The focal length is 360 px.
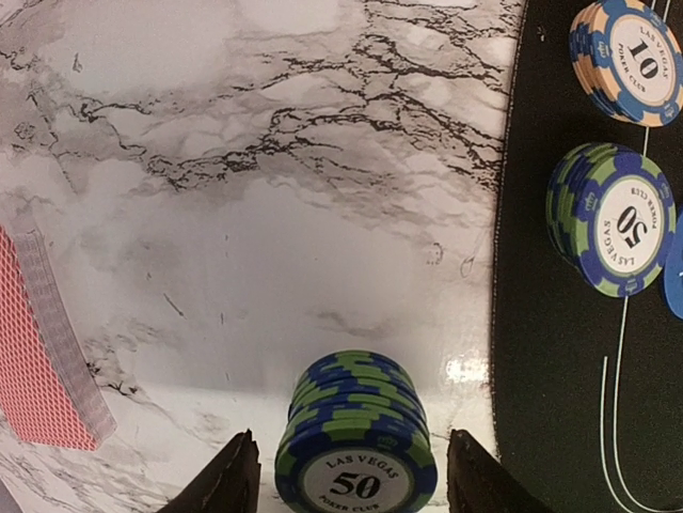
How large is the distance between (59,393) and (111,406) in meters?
0.025

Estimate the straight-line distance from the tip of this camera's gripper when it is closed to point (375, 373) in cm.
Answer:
2.4

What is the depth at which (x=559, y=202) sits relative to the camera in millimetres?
85

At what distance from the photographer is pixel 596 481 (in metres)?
0.120

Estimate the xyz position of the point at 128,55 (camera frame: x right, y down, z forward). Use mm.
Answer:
(-70, -66, 87)

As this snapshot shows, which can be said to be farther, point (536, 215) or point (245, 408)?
point (245, 408)

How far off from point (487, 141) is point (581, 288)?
55 millimetres

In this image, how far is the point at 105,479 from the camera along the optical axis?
0.132 meters

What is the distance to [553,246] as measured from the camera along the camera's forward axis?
3.77 inches

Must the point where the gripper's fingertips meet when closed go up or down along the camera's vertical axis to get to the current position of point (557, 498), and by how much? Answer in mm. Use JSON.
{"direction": "down", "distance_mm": 55}

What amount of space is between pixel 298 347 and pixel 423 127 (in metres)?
0.074

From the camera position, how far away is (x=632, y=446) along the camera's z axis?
0.379 feet

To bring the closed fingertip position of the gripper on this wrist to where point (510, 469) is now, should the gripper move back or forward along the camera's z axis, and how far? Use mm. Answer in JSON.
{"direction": "forward", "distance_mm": 24}

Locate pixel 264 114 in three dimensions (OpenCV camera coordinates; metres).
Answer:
(-0.023, -0.041, 0.092)

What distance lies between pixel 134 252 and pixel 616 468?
0.221m

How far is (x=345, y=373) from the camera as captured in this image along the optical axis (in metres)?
0.095

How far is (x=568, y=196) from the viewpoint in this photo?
8.1 centimetres

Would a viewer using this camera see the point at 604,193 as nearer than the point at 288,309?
Yes

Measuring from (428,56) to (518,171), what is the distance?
0.134 feet

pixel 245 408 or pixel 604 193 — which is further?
pixel 245 408

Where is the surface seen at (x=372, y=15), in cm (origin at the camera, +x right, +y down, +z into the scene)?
(0.7, -6.9, 8.4)

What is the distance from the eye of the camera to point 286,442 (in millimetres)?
76

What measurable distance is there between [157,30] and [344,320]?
10.8 centimetres

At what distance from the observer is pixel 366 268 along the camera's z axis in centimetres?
10.2

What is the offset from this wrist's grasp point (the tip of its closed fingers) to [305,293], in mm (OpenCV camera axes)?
(-13, -45, 11)
